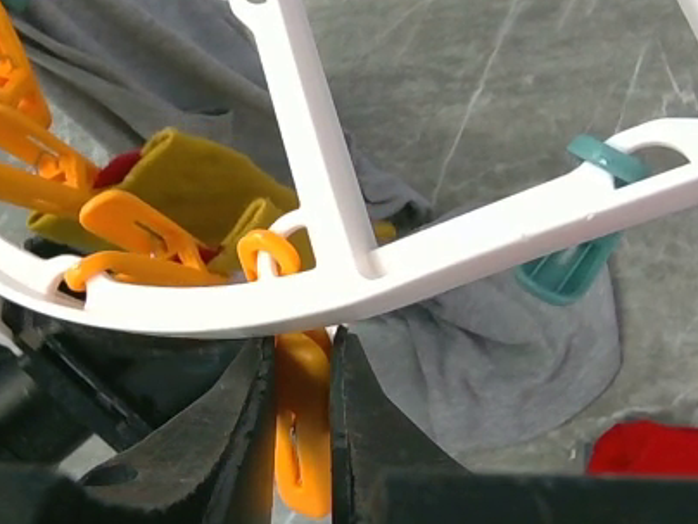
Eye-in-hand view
Prompt: what's the real distance point (477, 403) to point (600, 127)
Answer in centimeters. No need to be exact.
Response: 24cm

Prompt: Which one's further back, point (358, 26) or point (628, 175)?
Response: point (358, 26)

Prompt: distance camera point (448, 338)
Answer in centimeters. No need to be exact.
Response: 52cm

Prompt: closest to cam between point (477, 403) and point (265, 485)?
Response: point (265, 485)

Prompt: Can you tell how far point (386, 76) is from the camera? Answer in centimeters. No need to be exact.
Response: 60cm

Prompt: At what distance from the camera does point (600, 127) appear? Answer in centimeters. No need to be exact.
Response: 54cm

